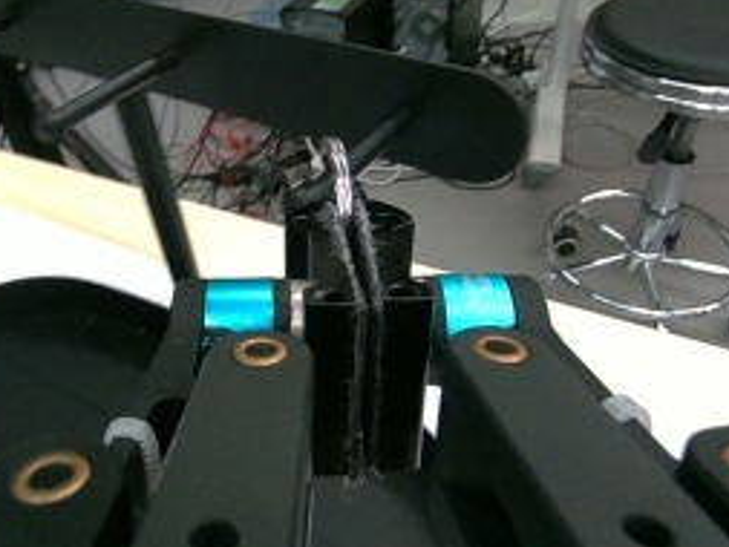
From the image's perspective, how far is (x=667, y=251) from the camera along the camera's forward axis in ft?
3.918

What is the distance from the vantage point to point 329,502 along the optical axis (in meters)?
0.258

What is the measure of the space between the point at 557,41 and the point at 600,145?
273 millimetres

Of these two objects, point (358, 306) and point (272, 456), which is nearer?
point (272, 456)

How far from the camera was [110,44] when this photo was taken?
0.539 ft

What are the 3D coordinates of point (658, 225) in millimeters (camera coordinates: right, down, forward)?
(490, -79, 1118)

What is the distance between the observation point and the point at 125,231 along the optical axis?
0.402 metres

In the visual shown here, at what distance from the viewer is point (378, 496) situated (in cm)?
26.0

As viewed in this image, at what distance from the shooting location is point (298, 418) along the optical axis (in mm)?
64

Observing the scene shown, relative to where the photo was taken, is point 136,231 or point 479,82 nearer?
point 479,82

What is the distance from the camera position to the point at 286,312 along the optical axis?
0.091m

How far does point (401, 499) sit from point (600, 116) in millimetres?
1654

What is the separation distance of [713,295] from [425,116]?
124.6cm

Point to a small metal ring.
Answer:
(335,174)

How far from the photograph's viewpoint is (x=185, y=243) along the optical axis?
0.746ft

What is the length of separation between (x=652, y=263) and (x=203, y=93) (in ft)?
3.865

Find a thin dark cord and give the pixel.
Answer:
[350, 283]

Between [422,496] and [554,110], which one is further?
[554,110]

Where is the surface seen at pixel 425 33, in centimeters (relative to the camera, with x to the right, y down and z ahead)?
(13.8, -57.0, 152.4)

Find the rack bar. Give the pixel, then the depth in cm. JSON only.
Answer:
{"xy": [260, 67], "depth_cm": 15.1}
